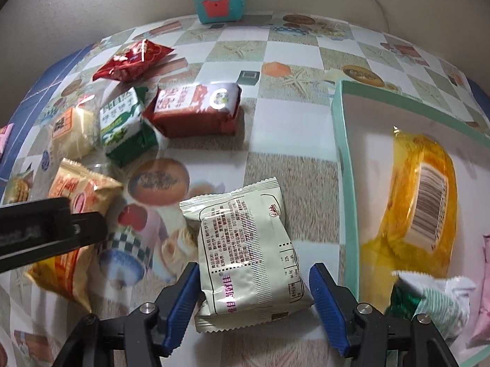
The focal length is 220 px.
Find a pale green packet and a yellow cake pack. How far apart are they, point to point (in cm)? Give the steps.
Pale green packet: at (246, 253), depth ~ 10.7 cm
Yellow cake pack: at (421, 201), depth ~ 9.2 cm
Offset across the image ~ 9.9 cm
Depth offset = 10.7 - 9.2 = 1.5 cm
Straight-line distance = sqrt(offset across the image**2 + depth offset**2) = sqrt(9.9**2 + 1.5**2) = 10.0 cm
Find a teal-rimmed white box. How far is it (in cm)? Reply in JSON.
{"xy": [346, 173], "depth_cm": 12.4}
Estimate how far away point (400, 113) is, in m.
0.151
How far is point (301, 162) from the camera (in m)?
0.148
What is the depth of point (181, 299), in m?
0.080
